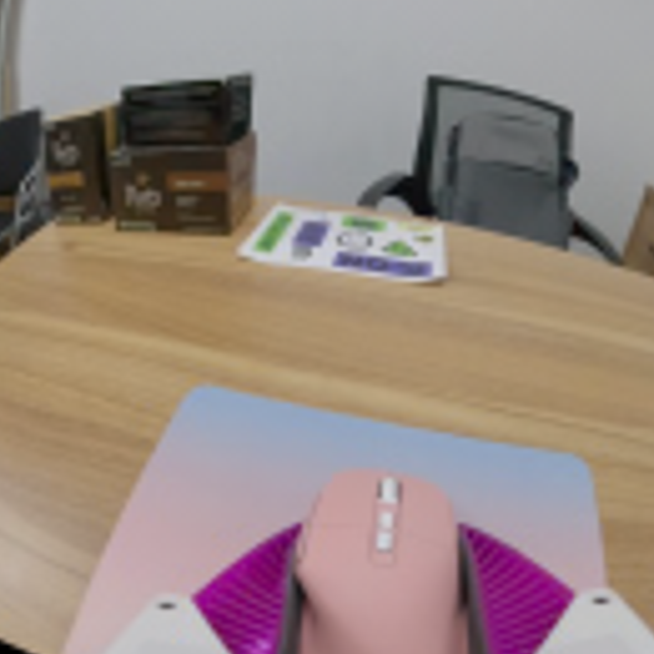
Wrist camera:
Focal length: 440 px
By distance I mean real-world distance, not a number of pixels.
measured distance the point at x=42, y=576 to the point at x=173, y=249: 350 mm
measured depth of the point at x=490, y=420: 271 mm
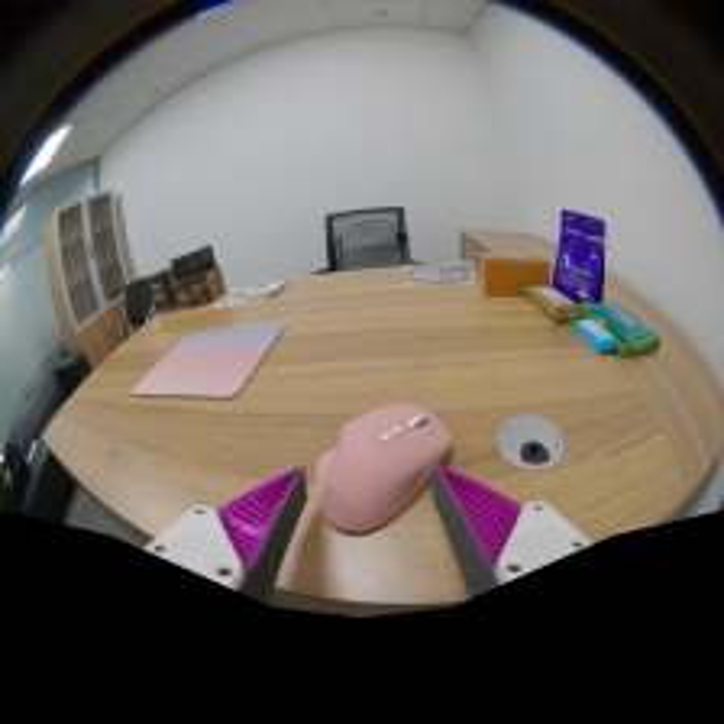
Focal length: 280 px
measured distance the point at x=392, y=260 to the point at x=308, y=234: 800 mm
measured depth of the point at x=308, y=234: 1736 mm
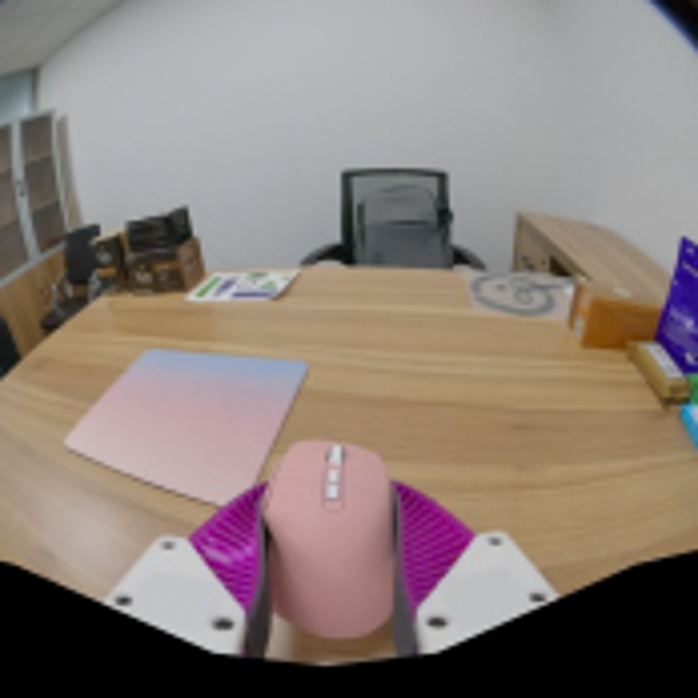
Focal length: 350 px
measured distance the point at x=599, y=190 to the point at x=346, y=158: 1337 mm
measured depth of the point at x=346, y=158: 1530 mm
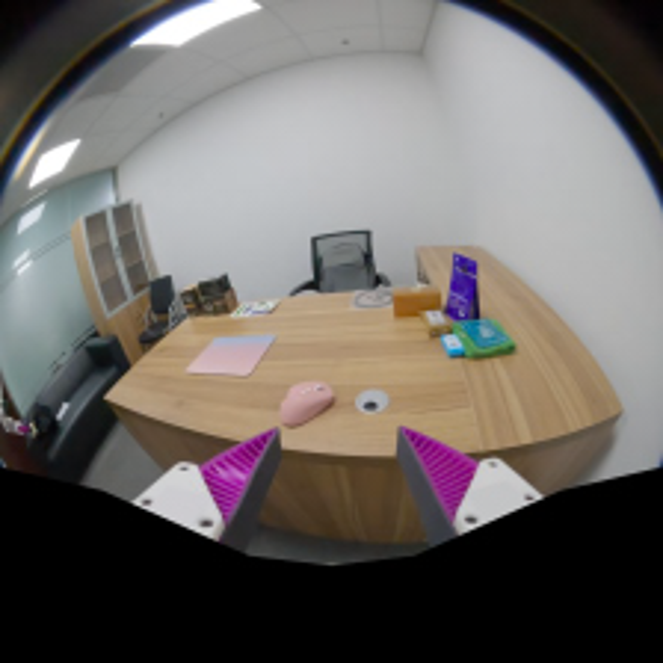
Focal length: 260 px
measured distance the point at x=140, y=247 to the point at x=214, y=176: 1253 mm
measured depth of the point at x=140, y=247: 2230 mm
